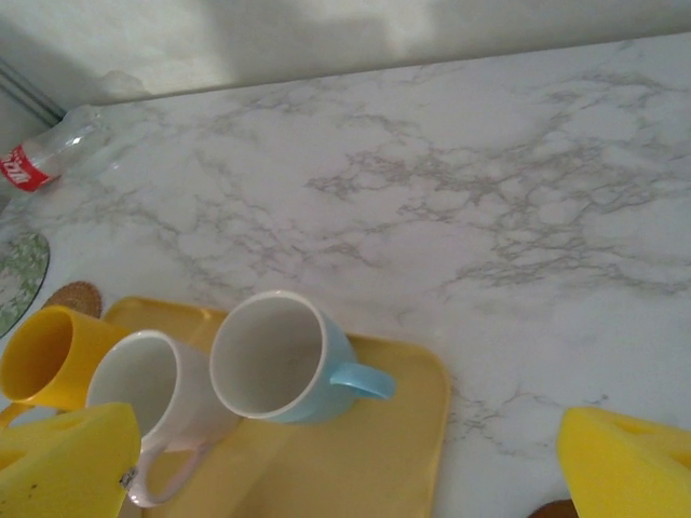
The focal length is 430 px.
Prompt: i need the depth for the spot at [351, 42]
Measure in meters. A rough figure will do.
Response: 0.50 m.

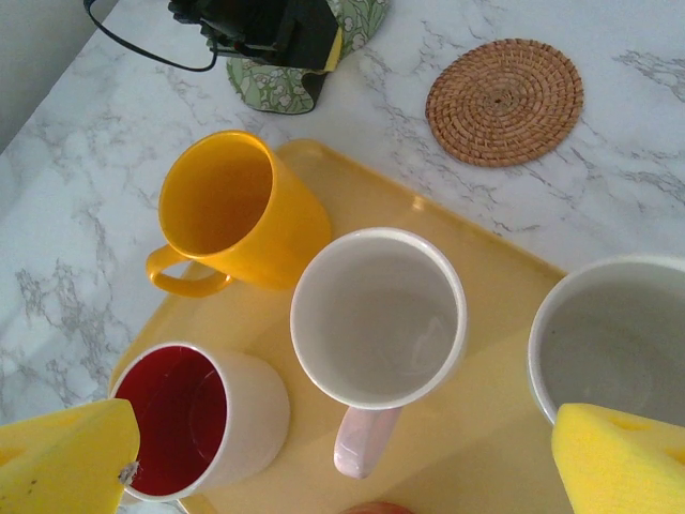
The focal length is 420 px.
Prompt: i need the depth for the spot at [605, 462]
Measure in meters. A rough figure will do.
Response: 0.08 m.

